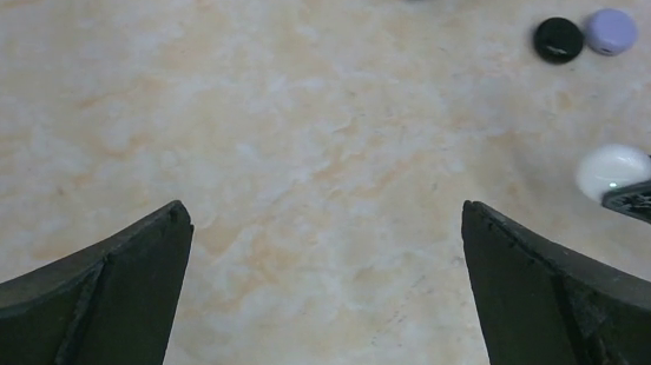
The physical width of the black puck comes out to 5 centimetres.
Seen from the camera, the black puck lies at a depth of 45 centimetres.
